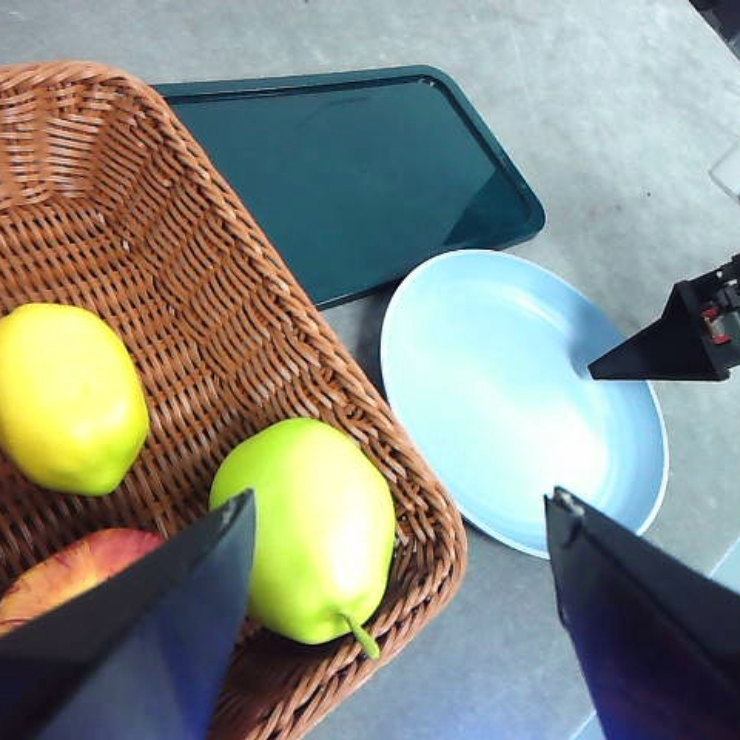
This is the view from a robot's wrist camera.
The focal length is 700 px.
gripper translation to the basket @ [57, 184] (centimetres; positive means left and up and forward): (17.0, 3.7, 24.1)
remaining stroke from fingertips to the lemon @ [60, 384] (centimetres): 11.7
the plate @ [489, 339] offset from gripper (L/R) (centimetres; positive means left): -5.6
tool tip to the plate @ [489, 339] along axis (centimetres): 31.4
required lateral move for the lemon @ [60, 384]: left
